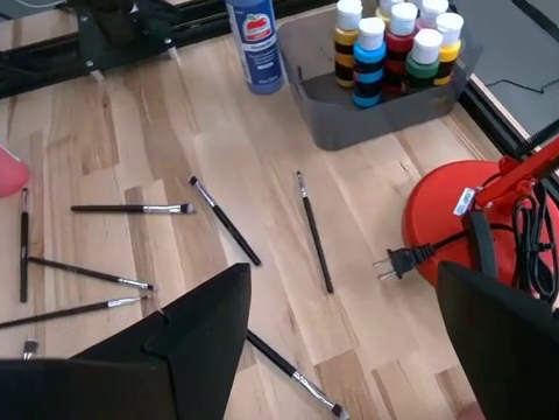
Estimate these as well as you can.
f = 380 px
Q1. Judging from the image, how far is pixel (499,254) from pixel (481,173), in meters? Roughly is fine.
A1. 0.09

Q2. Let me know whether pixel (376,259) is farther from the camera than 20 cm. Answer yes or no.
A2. yes

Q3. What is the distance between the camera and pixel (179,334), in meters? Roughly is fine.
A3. 0.07

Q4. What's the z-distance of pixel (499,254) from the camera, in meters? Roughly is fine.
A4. 0.30

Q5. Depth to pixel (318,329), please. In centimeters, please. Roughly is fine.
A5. 33

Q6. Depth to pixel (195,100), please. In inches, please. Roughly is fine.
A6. 20

